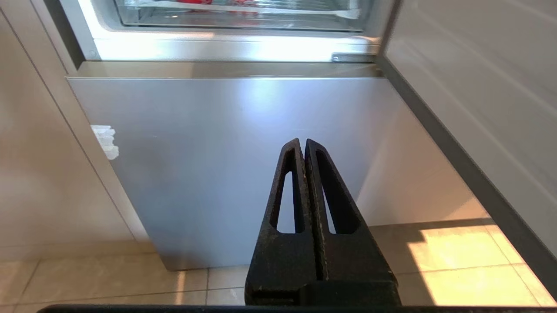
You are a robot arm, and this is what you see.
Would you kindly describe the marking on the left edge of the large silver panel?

A small, irregular white patch.

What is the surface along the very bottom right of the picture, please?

A tiled floor.

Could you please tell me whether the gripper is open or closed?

It is closed.

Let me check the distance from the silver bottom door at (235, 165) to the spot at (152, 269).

64.8 centimetres

